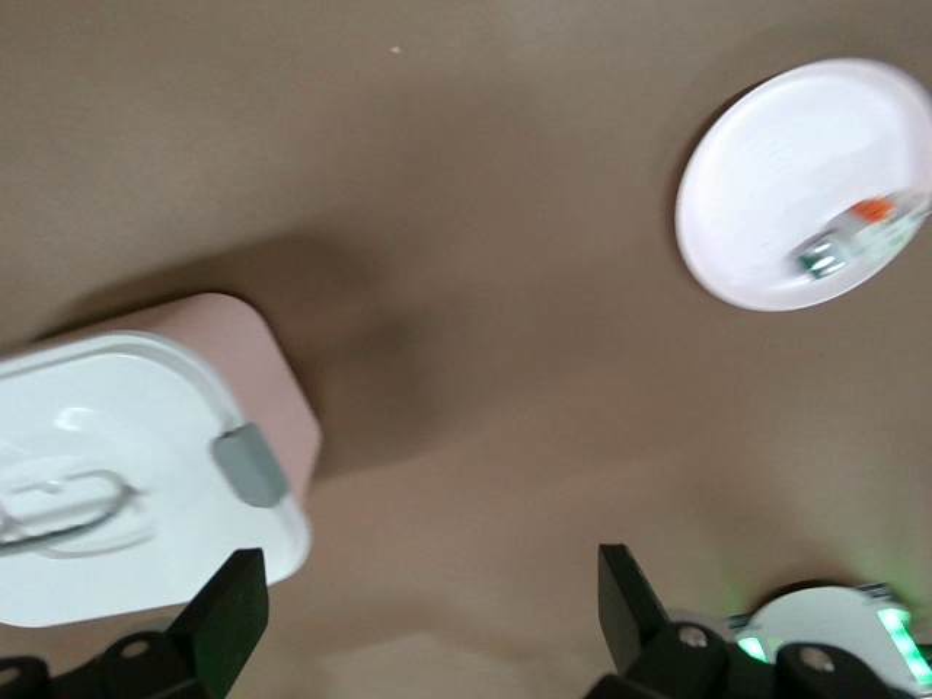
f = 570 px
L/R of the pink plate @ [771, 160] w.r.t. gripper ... right
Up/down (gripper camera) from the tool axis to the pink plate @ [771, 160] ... up
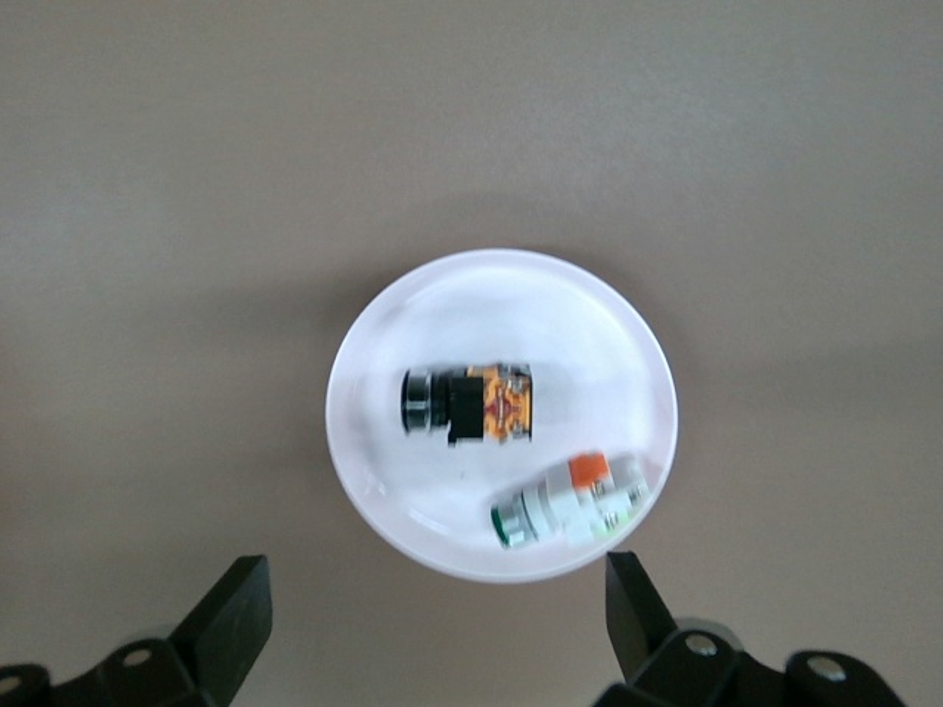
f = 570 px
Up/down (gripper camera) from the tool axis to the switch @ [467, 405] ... up
